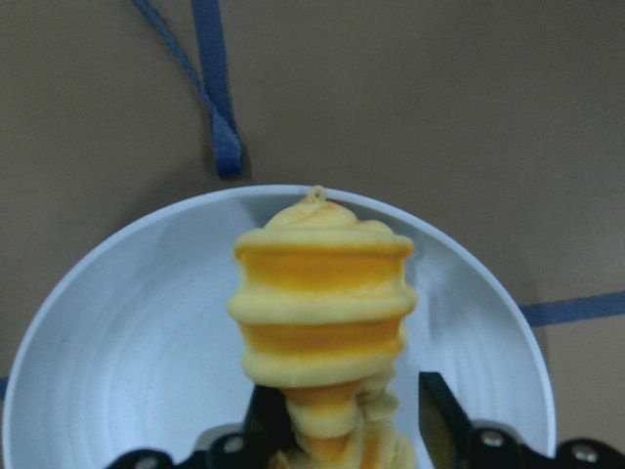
**Question:** How much further along its pointing direction must the tool tip go to reach the level of the plate near (127, 365)?
**Answer:** 2.3 cm.

**Question:** Relative to the gripper, is the plate near (127, 365) on the left? Reply YES or NO.
**Answer:** YES.

